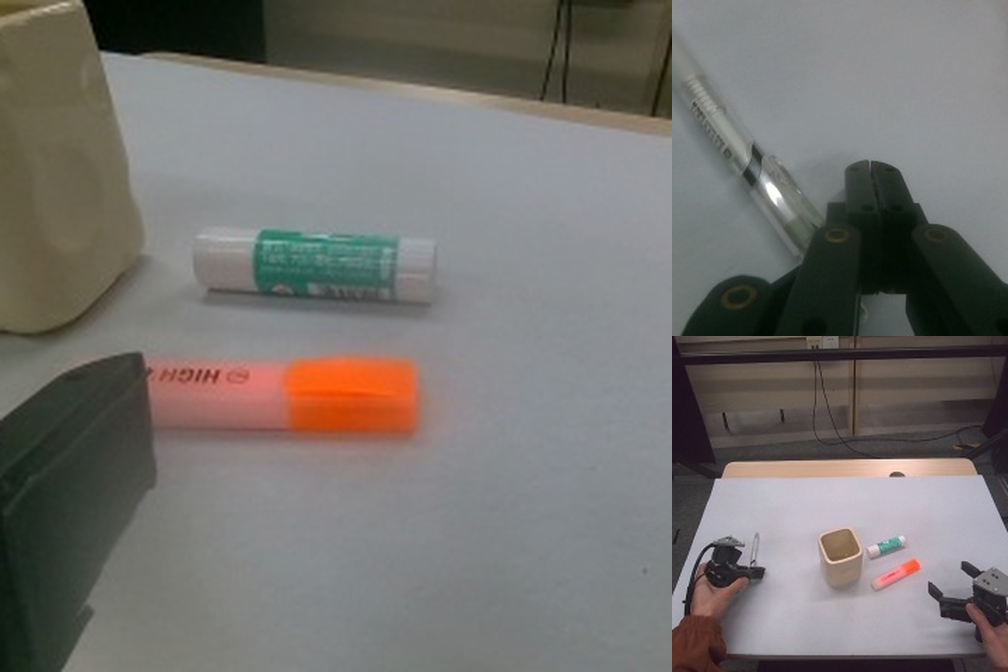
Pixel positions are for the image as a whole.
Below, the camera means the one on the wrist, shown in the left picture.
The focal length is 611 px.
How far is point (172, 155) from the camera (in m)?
0.380
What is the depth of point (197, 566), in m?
0.154
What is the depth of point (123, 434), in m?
0.078
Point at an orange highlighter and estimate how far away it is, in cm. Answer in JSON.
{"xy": [284, 393], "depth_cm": 18.5}
